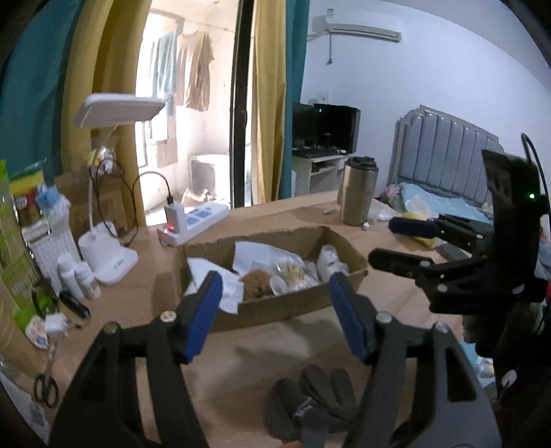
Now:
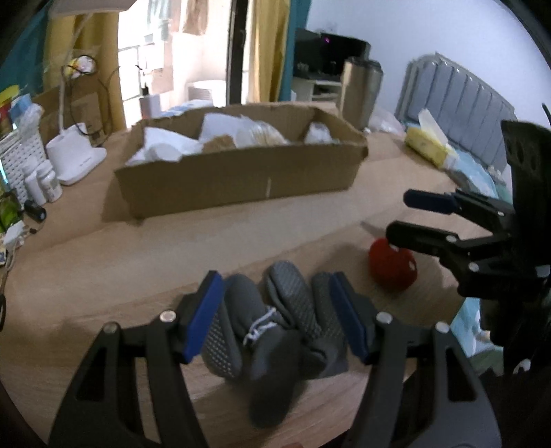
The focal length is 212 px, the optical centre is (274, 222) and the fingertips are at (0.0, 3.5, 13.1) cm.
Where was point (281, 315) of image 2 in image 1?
[315, 400]
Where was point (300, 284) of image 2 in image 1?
[323, 378]
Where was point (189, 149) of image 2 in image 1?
[232, 286]
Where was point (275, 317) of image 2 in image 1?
[311, 402]
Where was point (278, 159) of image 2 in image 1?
[302, 295]
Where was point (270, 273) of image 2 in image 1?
[303, 374]
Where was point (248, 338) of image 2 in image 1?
[296, 415]
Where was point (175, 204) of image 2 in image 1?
[224, 327]
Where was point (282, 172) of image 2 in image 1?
[305, 300]
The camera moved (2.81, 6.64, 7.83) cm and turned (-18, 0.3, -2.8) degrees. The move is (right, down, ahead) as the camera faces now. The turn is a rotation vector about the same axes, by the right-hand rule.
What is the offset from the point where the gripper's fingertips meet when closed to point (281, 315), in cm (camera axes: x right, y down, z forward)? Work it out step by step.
In image 1: (315, 400)
Lens distortion: too large to triangulate
Depth by eye ≈ 12.3 cm
Right of the camera ≈ 0.5 cm
Down from the camera ≈ 5.8 cm
Offset = (right, down, depth) - fingertips = (0.5, 5.8, 12.3) - (0.0, 3.5, 13.1) = (0.5, 2.3, -0.8) cm
Between the fingers? no
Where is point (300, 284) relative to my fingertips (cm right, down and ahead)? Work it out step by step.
In image 1: (323, 378)
Lens distortion: too large to triangulate
Depth by eye ≈ 14.9 cm
Right of the camera ≈ 1.9 cm
Down from the camera ≈ 4.5 cm
Offset = (right, down, depth) - fingertips = (1.9, 4.5, 14.9) - (0.0, 3.5, 13.1) = (1.9, 1.0, 1.8) cm
Between the fingers? maybe
